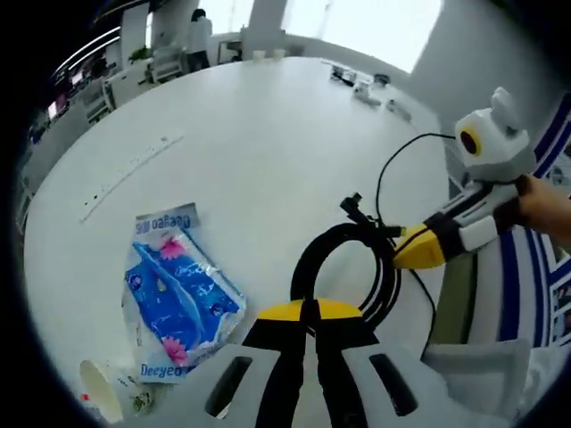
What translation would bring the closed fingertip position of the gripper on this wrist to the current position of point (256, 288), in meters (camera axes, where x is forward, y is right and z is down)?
(0.073, -0.051, 0.026)

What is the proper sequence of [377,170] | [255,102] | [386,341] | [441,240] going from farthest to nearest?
[255,102]
[377,170]
[386,341]
[441,240]

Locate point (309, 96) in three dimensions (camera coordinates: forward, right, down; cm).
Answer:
(52.3, 1.5, -40.2)

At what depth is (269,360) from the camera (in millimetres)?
52

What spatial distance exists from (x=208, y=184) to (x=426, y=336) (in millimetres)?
401

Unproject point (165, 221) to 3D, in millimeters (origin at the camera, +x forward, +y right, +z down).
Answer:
(192, -176, 2)

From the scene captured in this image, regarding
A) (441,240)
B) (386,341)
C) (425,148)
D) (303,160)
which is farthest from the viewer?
(425,148)

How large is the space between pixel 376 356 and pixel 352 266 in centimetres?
18.8

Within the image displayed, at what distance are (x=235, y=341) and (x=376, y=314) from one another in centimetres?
14.4

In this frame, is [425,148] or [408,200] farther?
[425,148]

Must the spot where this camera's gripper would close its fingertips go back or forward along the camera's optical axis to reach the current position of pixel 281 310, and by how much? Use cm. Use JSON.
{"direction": "back", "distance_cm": 3.3}

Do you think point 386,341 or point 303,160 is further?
point 303,160

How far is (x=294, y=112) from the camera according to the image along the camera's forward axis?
43.3 cm

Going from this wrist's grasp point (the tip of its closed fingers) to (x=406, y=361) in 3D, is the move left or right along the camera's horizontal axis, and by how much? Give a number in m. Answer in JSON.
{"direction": "right", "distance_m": 0.038}

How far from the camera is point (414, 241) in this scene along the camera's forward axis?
5.51 inches

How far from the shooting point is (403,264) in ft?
0.465

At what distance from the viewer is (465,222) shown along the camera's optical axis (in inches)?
4.33

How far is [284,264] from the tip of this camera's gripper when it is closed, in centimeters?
9.8

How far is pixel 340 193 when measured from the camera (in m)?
0.302

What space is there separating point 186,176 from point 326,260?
254mm

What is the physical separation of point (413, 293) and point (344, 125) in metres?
0.422

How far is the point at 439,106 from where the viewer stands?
4.424 ft

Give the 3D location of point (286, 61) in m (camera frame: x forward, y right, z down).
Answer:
(0.867, -0.111, -0.983)

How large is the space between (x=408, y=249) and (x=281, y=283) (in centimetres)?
13.9

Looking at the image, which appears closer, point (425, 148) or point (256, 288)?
point (256, 288)

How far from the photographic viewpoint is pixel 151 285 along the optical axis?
14.7cm

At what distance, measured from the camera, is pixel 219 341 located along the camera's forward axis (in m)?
0.129
